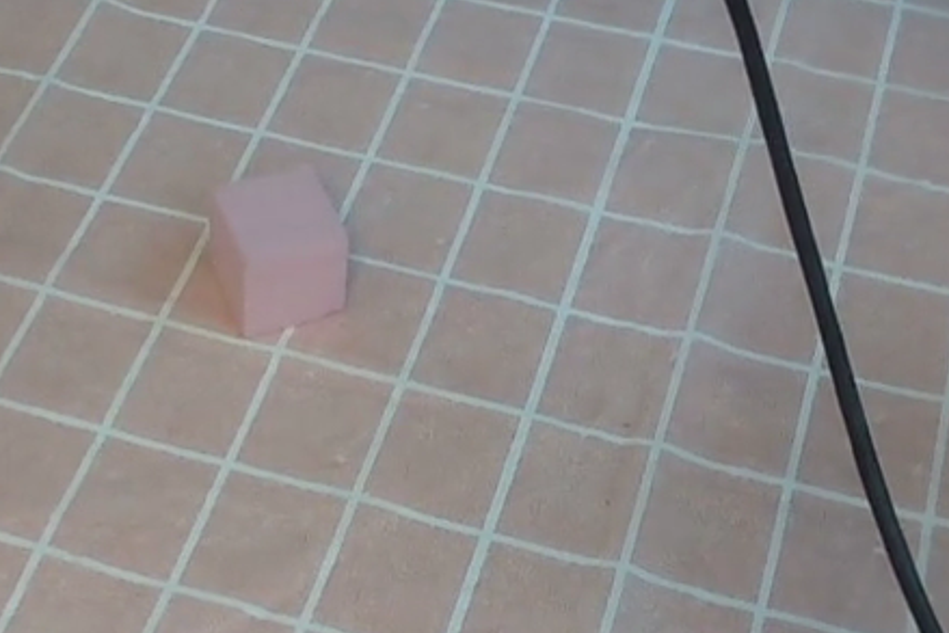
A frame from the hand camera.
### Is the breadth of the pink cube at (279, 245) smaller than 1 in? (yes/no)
no

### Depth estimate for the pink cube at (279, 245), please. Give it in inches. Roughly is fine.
24

